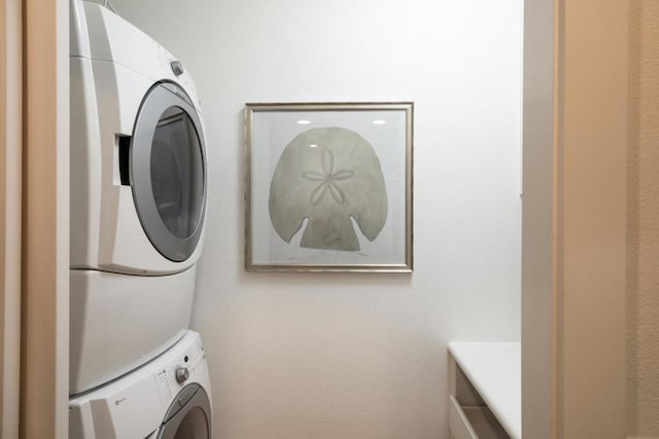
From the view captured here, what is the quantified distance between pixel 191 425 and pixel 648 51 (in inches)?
60.7

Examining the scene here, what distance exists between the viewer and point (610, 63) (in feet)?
1.61

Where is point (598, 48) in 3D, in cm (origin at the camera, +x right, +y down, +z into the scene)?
(33, -21, 49)

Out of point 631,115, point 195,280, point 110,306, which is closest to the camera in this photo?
point 631,115

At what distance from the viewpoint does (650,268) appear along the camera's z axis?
51cm

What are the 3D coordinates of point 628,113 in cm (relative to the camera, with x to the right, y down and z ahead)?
(38, -13, 50)

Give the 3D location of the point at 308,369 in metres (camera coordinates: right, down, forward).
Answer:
(-0.09, 0.65, 1.71)

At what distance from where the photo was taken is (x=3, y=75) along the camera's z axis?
557 mm

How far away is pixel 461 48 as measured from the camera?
1.67m

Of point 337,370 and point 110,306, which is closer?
point 110,306

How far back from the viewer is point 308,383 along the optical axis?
5.60 feet

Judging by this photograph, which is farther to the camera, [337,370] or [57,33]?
[337,370]

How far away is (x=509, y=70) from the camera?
1663mm

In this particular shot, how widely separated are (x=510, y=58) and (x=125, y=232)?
161cm

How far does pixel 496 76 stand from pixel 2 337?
1.79 meters

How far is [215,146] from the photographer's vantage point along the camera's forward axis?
1.72 metres

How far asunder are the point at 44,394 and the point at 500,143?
1690 mm

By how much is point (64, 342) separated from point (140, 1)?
1631 millimetres

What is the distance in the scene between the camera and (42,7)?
0.58 m

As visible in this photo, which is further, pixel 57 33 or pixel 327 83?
pixel 327 83

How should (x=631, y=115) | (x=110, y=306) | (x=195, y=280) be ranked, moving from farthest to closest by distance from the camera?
1. (x=195, y=280)
2. (x=110, y=306)
3. (x=631, y=115)

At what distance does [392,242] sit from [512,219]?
516 mm

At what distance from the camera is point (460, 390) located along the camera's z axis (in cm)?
163
